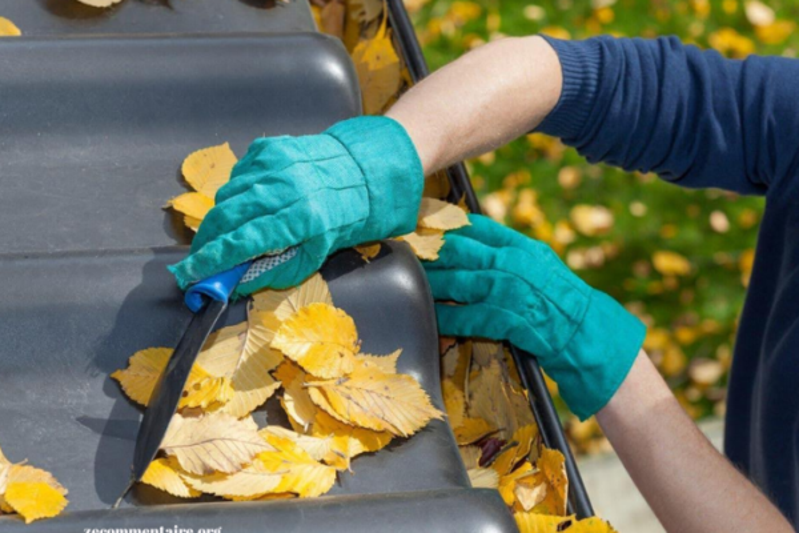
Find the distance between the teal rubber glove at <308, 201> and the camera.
1192 millimetres

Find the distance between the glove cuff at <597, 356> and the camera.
1371 millimetres

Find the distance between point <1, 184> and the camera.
1258 millimetres

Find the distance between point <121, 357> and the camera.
1160 millimetres

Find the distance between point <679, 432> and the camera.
1401 millimetres

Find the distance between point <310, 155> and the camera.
1225 millimetres

